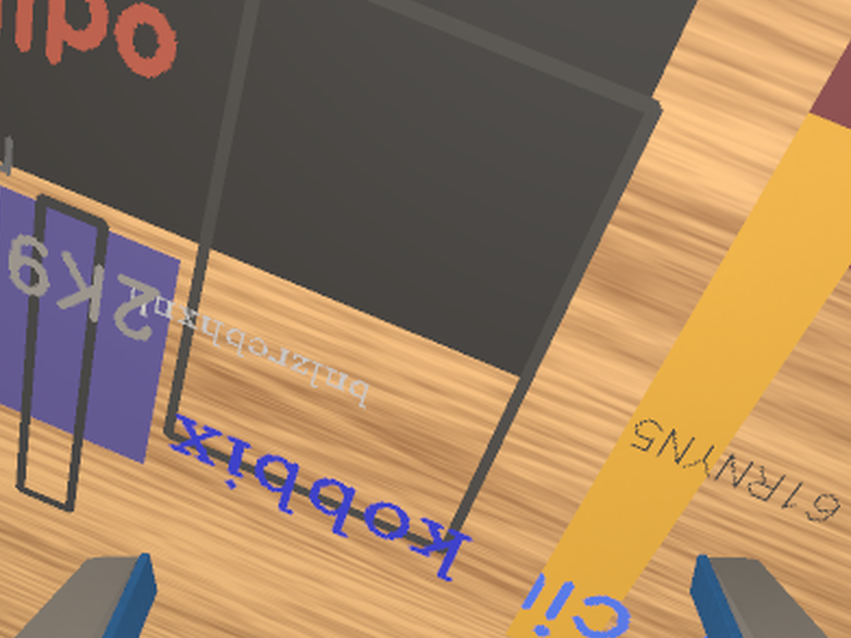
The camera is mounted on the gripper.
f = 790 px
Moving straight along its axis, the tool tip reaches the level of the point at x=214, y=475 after 2.9 cm.
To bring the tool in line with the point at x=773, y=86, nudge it right.
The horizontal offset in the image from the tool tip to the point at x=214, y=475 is 3.6 cm left.
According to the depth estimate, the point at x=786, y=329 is 10.2 cm from the camera.
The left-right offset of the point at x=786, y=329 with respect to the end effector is 4.7 cm right.
